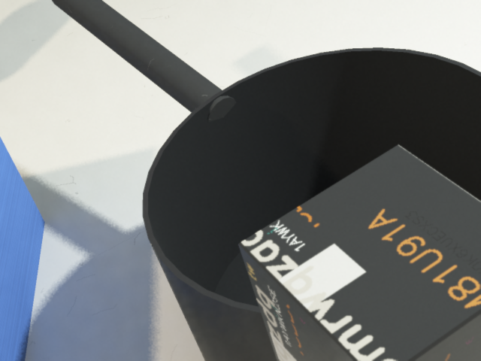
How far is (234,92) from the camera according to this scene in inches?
20.92

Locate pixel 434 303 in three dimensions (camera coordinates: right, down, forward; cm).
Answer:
(5.4, 3.4, 25.4)

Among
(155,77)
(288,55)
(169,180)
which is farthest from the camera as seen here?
(288,55)

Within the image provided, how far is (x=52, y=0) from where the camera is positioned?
2.037ft

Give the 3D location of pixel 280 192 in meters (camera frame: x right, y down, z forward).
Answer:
(0.026, 0.008, 0.587)

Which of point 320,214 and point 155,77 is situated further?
point 155,77

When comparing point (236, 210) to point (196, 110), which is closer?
point (196, 110)

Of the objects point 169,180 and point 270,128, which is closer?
point 169,180

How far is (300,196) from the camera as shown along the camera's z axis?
596 mm

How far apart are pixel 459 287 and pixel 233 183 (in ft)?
1.027

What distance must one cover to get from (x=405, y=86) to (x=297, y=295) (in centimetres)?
29.0

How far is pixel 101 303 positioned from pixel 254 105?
0.164 m

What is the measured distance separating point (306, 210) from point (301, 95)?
263 mm

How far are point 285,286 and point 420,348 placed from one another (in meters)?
0.047

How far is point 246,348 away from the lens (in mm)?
425

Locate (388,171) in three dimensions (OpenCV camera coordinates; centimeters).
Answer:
(4.9, -0.3, 29.8)

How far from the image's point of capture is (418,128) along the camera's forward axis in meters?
0.548

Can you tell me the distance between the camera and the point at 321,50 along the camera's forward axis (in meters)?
0.743

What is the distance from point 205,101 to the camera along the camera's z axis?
524mm

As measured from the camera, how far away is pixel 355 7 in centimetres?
78.0

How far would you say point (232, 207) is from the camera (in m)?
0.567

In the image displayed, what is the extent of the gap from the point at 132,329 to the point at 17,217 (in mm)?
115

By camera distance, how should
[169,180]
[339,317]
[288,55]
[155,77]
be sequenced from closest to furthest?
[339,317] → [169,180] → [155,77] → [288,55]
